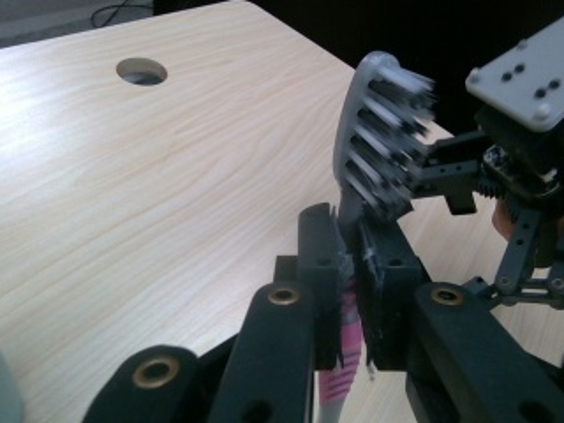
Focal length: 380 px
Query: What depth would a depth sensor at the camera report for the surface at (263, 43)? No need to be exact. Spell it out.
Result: five hundred nine millimetres
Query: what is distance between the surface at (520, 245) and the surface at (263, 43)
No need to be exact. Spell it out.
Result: four hundred twenty-seven millimetres
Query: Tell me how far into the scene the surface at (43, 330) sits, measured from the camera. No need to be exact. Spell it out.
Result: two hundred thirty-five millimetres
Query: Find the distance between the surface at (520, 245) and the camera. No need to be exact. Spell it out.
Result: one hundred ninety millimetres
